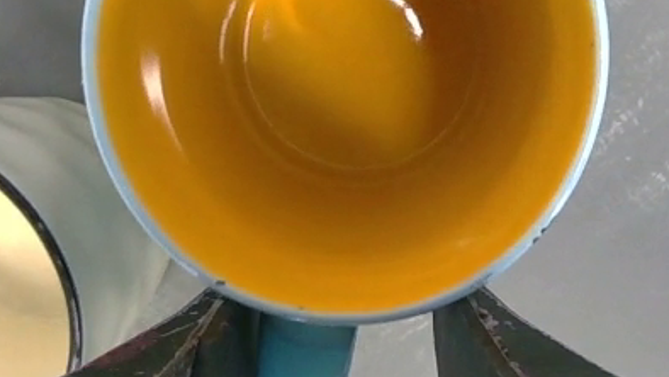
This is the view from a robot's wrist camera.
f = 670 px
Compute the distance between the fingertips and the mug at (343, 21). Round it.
2 in
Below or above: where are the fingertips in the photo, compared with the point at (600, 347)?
above
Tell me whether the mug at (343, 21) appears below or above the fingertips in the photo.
above
